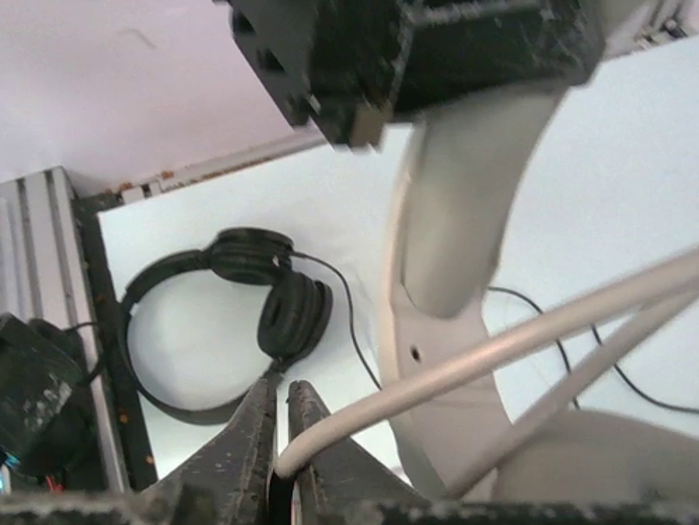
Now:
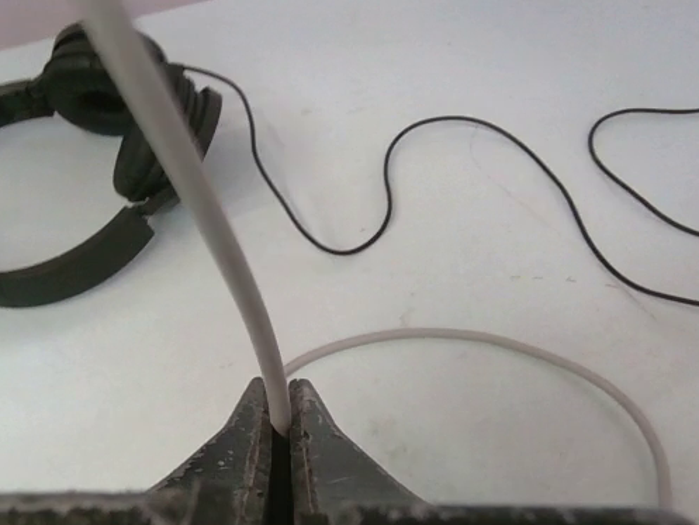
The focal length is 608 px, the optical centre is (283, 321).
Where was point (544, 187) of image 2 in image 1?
[551, 353]
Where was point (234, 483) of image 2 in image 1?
on the gripper
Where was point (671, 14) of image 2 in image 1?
[686, 183]
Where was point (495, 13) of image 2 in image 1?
[542, 174]
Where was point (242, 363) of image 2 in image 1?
hidden
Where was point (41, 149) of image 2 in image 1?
[202, 293]
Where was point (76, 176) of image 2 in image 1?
[228, 319]
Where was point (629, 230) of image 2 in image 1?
[605, 395]
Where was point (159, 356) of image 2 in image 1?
hidden
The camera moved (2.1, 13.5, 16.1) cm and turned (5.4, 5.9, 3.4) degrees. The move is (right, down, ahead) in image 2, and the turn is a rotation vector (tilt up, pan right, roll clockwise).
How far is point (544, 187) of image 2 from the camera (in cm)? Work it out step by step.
Match in image 1: (551, 353)
Lens distortion: small
With the camera's turn undone = (551, 353) rotated by (-5.4, -5.9, -3.4) degrees = (484, 395)
Disparity in y = 395 − 187 = 208 px
Pixels from centre = 395 − 321 = 74 px
Depth = (focal length × move down − pixels from centre × move ahead) / disparity = (608 × 13.5 − 74 × 16.1) / 208 = (8208 − 1191.4) / 208 = 7016.6 / 208 = 33.7 cm
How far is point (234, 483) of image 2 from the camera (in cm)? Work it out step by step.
Match in image 1: it moves with the camera, so can't triangulate
Depth by eye ≈ 8.5 cm
